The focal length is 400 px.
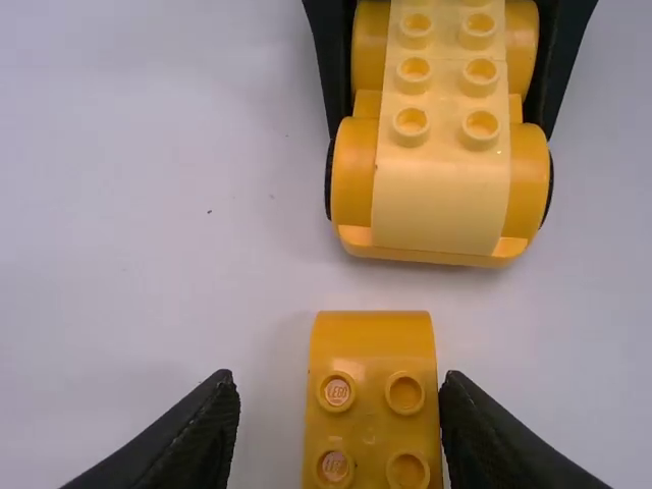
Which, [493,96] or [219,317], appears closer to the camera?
[493,96]

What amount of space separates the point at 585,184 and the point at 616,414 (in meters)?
0.070

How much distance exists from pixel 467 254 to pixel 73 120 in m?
0.170

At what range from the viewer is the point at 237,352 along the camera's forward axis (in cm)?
12.4

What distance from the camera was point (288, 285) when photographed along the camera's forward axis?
13.0cm

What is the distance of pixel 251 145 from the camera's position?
153 mm

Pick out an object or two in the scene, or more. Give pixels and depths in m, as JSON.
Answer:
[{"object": "yellow car", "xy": [440, 195], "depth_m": 0.101}, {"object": "small orange block", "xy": [372, 341], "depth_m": 0.095}]

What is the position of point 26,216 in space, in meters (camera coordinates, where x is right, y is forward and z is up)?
(-0.120, 0.153, 0.012)

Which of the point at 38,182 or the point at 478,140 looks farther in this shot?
the point at 38,182

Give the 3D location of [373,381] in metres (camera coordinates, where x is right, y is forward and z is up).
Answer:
(0.009, 0.090, -0.030)

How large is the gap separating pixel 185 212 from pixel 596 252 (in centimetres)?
13.8

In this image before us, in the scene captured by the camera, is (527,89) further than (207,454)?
Yes

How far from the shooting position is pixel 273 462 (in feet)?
0.364

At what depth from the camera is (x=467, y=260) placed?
113 millimetres

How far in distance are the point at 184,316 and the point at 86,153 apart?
8.7 cm

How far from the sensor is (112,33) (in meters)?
0.188

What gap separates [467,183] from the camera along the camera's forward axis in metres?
0.099

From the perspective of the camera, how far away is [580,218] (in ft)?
0.413
